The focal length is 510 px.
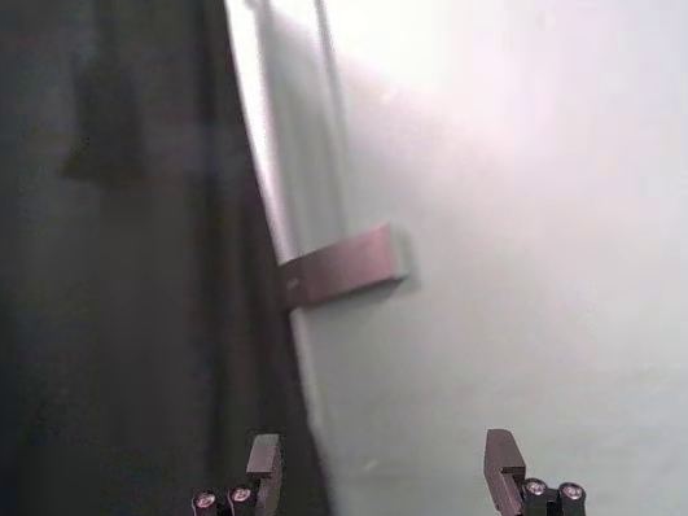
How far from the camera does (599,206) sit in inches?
24.88

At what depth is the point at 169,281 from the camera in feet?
2.91

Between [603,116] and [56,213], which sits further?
[56,213]

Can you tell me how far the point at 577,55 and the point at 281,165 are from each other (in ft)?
1.82

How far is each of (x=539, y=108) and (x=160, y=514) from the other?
83.5 centimetres

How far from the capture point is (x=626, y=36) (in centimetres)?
61.3

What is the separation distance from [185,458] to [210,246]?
14.41 inches

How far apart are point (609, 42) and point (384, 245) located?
1.321 ft

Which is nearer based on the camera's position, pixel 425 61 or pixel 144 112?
pixel 425 61

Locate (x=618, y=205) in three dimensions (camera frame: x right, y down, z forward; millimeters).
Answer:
(336, -64, 618)

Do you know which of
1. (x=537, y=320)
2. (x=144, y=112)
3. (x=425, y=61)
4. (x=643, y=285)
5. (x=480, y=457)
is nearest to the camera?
(x=643, y=285)

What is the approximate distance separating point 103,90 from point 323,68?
389 millimetres

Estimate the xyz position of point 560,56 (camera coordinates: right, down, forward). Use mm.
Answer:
(283, -264, 663)

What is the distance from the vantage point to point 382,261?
2.619 ft

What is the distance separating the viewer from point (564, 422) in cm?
65.7

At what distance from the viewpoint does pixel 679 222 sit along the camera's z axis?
577 mm

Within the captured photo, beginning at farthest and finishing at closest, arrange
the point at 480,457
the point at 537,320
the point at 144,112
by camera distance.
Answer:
the point at 144,112 > the point at 480,457 > the point at 537,320

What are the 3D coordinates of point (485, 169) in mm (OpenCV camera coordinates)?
(203, -128, 731)

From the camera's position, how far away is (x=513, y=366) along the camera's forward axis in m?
0.70

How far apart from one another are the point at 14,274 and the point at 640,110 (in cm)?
88.2

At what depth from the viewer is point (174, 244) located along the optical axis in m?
0.91

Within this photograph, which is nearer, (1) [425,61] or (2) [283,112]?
(1) [425,61]

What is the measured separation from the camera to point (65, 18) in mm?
879
